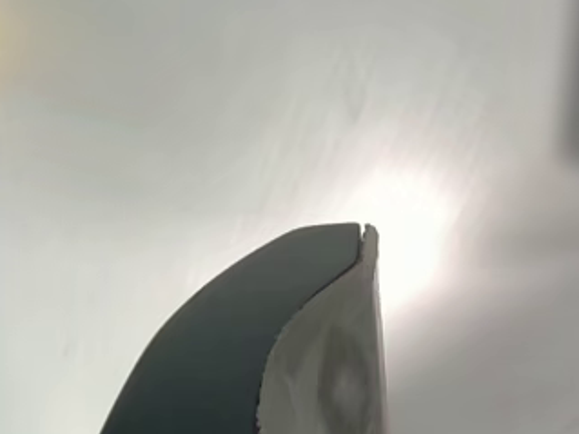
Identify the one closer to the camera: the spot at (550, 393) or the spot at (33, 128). the spot at (550, 393)
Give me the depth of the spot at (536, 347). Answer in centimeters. 22.1 cm
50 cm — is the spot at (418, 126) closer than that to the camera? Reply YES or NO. YES
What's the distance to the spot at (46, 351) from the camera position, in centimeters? 33.8 cm
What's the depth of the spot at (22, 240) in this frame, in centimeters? 31.3 cm
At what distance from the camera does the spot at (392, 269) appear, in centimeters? 23.4 cm
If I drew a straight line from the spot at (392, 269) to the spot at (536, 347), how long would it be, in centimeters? 5.4 cm
